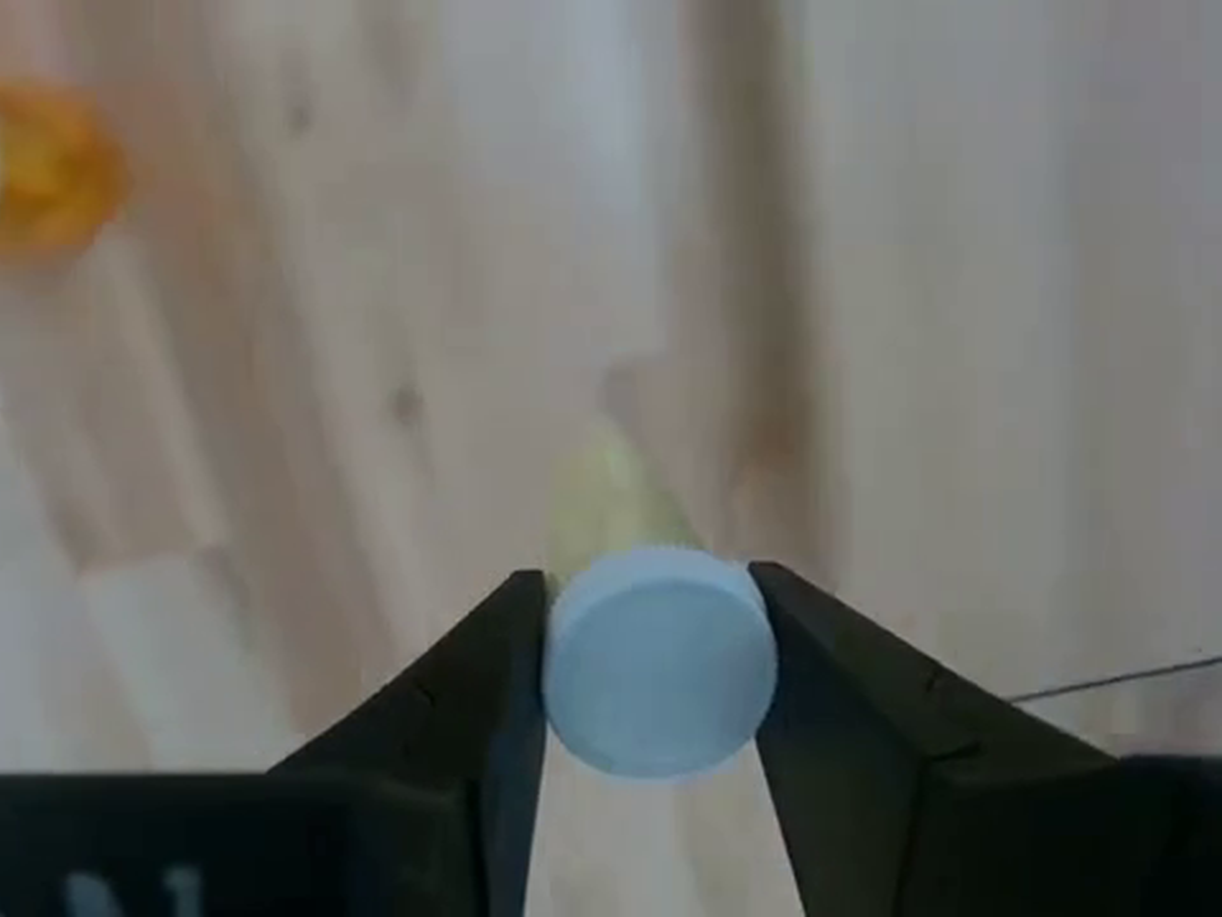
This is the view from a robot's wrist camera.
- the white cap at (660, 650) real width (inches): 0.9
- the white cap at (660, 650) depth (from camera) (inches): 3.3
